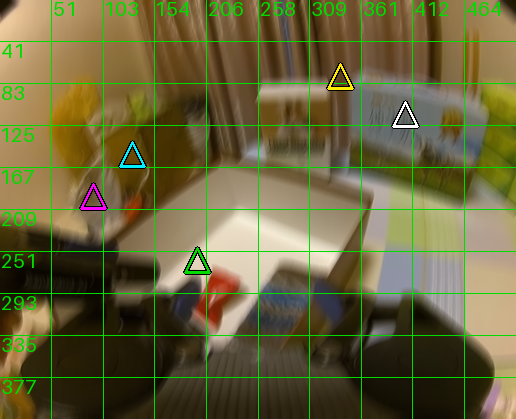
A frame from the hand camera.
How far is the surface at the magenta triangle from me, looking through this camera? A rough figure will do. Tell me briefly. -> Depth: 34 inches.
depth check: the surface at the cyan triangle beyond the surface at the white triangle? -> yes
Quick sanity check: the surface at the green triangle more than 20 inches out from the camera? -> no
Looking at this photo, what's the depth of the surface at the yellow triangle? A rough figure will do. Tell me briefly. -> 41 inches.
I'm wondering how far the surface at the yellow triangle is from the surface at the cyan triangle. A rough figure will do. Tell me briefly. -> approx 44 inches
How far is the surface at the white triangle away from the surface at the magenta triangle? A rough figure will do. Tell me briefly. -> Somewhere around 43 inches.
